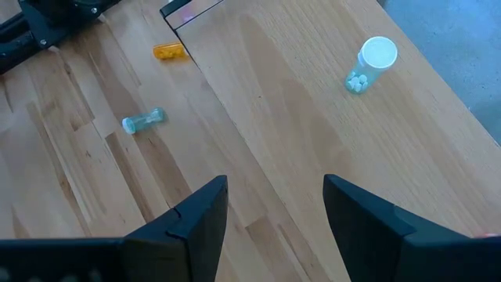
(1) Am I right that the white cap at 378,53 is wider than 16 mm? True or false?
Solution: True
